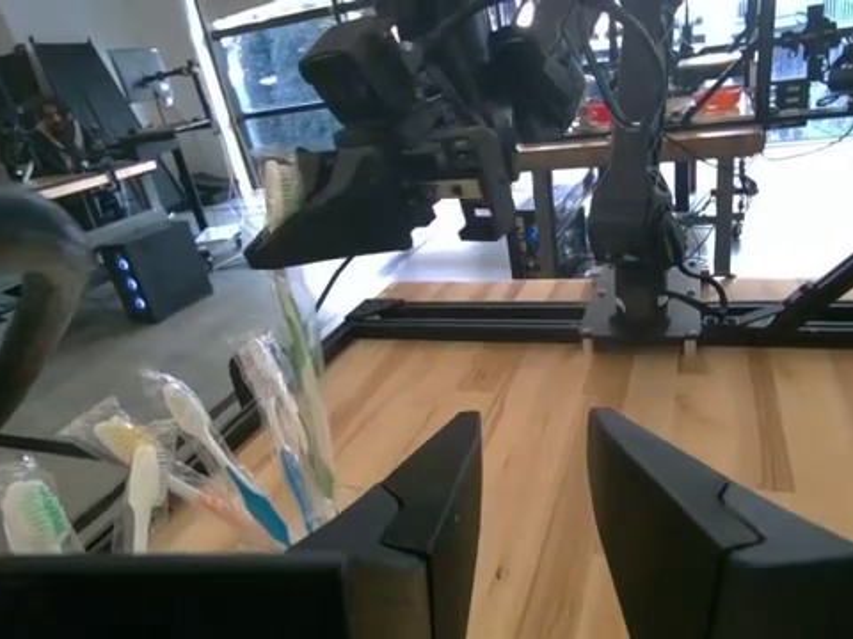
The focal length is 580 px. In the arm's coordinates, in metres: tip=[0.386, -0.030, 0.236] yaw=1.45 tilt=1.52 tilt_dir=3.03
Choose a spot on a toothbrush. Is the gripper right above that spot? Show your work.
Toothbrush: pixel (189, 414)
Where the gripper would land: below the picture
Error right in the picture ≈ -0.175 m
Error up in the picture ≈ 0.160 m
Picture right, in the arm's axes = (cos(yaw), sin(yaw)) = (cos(1.45), sin(1.45)) = (0.121, 0.993)
Picture up, in the arm's axes = (-sin(yaw), cos(yaw)) = (-0.993, 0.121)
Move = error right × picture right + error up × picture up = -0.175 × (0.121, 0.993) + 0.160 × (-0.993, 0.121) = (-0.180, -0.154) m
Target = tip + move = (0.386, -0.030) + (-0.180, -0.154) = (0.206, -0.184) m
Length of the move = √((-0.180)² + (-0.154)²) = 0.237 m
Lined up (within 0.02 m)? 0.237 ≥ 0.02, so no
